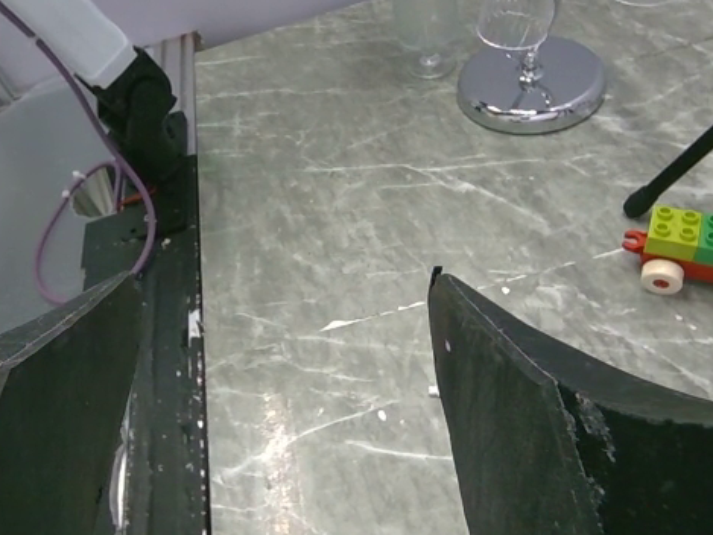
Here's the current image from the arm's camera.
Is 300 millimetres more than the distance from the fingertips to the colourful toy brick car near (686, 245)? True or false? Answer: false
